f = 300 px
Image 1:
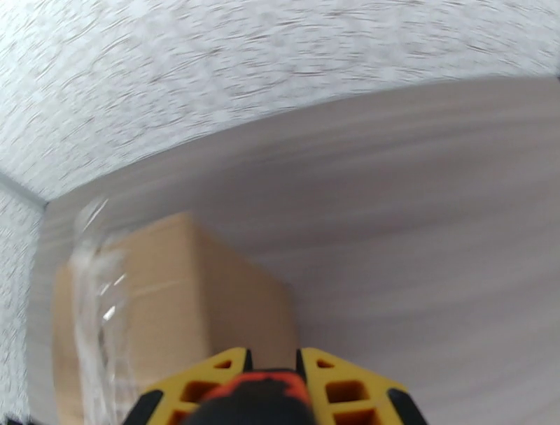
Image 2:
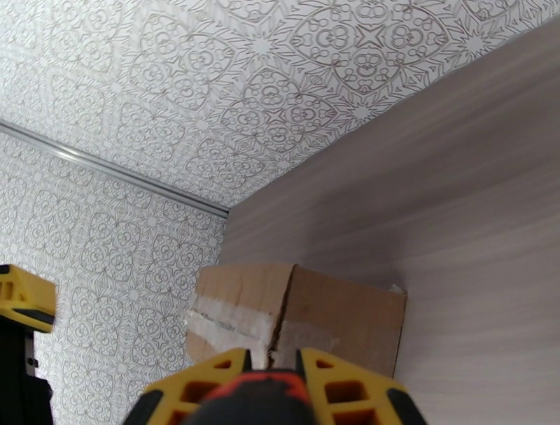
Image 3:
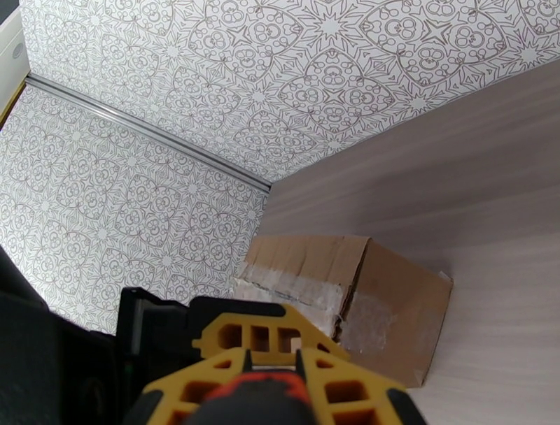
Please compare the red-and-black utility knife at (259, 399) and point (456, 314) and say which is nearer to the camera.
the red-and-black utility knife at (259, 399)

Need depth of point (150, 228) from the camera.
around 78.3 cm

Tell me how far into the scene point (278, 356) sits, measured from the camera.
around 10.1 cm

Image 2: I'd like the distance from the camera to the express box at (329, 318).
around 23.2 cm

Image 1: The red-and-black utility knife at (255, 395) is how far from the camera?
around 5.5 cm

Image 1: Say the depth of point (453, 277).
around 21.6 cm

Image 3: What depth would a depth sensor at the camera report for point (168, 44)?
around 47.7 cm

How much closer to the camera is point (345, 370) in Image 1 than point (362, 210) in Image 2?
33.7 cm

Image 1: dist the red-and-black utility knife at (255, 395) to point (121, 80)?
around 40.9 cm

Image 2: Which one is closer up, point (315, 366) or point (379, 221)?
point (315, 366)

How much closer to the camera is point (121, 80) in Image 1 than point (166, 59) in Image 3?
19.4 cm

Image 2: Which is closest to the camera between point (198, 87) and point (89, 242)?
point (198, 87)

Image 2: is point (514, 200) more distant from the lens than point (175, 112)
no

